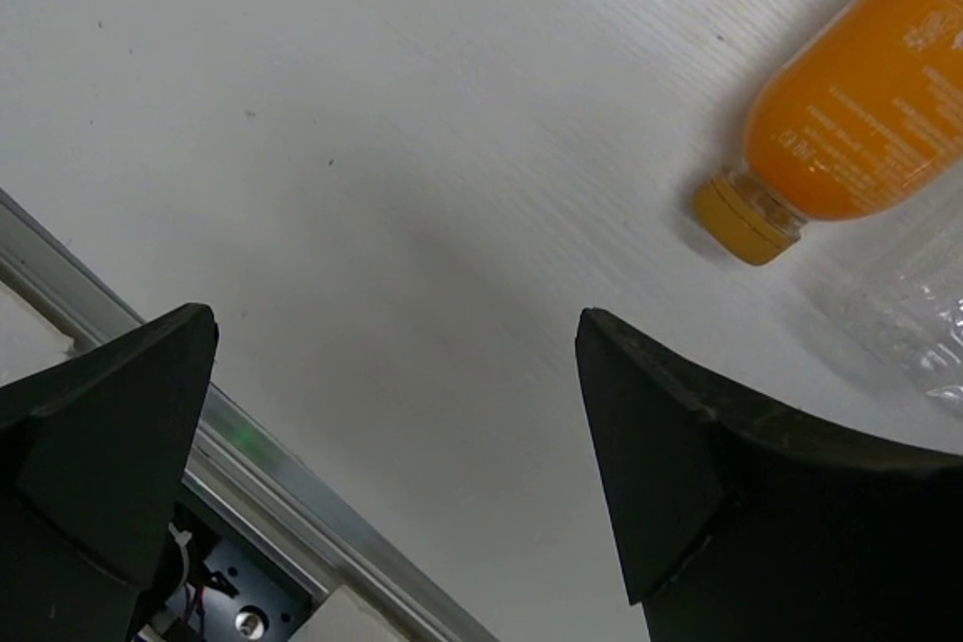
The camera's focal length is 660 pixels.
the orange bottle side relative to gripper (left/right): right
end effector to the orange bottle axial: 8.5 cm
